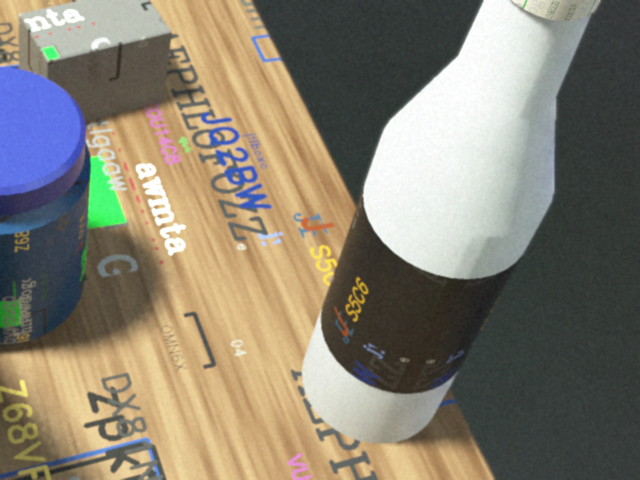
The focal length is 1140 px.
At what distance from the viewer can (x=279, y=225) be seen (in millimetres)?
524

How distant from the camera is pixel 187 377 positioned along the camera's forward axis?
1.525 feet

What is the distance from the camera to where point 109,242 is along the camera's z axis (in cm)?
49.9

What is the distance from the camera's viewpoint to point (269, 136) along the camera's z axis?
55.8 cm

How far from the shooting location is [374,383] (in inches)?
16.92

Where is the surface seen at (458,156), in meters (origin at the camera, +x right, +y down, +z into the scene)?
(0.042, -0.025, 0.345)

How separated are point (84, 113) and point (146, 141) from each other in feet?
0.103

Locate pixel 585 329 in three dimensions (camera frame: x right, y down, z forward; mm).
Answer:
(309, 104, 1320)

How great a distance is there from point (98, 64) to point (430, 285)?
0.214m

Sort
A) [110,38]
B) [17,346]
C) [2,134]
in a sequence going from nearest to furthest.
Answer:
[2,134]
[17,346]
[110,38]

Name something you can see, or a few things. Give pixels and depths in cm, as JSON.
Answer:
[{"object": "box", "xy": [99, 53], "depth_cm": 50.8}]

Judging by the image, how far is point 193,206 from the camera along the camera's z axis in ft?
1.710

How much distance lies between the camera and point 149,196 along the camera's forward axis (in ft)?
1.705

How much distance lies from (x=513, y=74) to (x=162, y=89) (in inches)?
10.33

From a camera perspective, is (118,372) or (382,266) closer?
(382,266)

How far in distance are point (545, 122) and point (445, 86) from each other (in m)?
0.032

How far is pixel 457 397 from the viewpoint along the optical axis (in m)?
1.226

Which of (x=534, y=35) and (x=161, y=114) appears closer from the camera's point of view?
(x=534, y=35)
